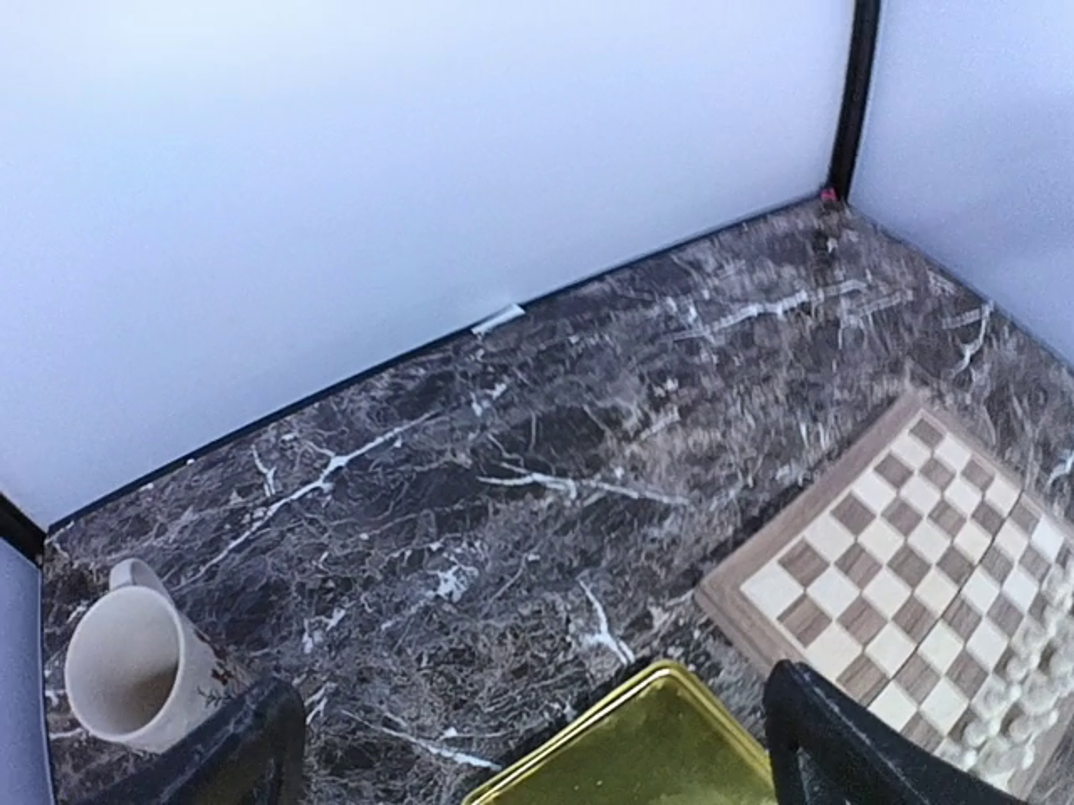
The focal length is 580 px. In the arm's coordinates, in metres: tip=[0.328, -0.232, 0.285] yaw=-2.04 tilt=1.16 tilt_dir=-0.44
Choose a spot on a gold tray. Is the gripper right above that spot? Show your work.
Gold tray: at (658, 742)
Going straight down, the gripper lands at: (569, 798)
Gap right in the image ≈ 0.058 m
Gap up in the image ≈ 0.033 m
Image right, in the arm's axes = (cos(yaw), sin(yaw)) = (cos(-2.04), sin(-2.04)) = (-0.452, -0.892)
Image up, in the arm's axes = (-sin(yaw), cos(yaw)) = (0.892, -0.452)
Move = gap right × image right + gap up × image up = 0.058 × (-0.452, -0.892) + 0.033 × (0.892, -0.452) = (0.003, -0.067) m
New position = tip + move = (0.328, -0.232) + (0.003, -0.067) = (0.331, -0.299) m
Distance to move = √(0.003² + (-0.067)²) = 0.067 m
Lined up (within 0.02 m)? 0.067 ≥ 0.02, so no
